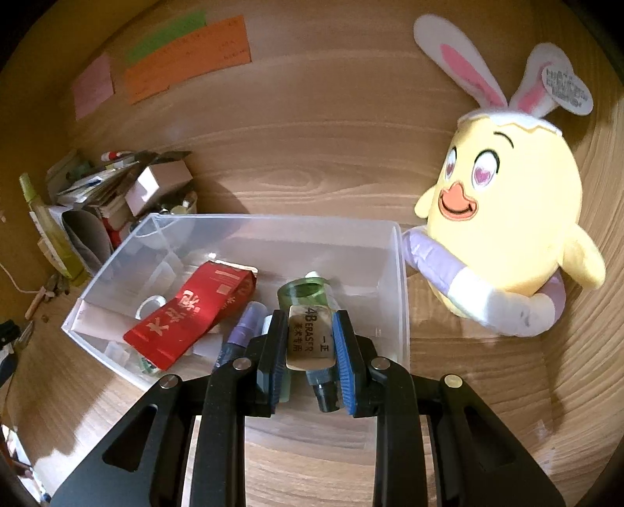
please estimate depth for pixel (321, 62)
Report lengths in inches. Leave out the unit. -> 7.1
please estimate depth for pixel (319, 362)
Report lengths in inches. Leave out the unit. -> 4.1
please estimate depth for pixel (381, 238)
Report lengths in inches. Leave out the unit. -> 7.4
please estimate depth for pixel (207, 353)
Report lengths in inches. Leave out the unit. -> 6.7
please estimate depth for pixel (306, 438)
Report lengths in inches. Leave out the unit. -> 5.3
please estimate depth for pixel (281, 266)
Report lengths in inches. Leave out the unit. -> 9.2
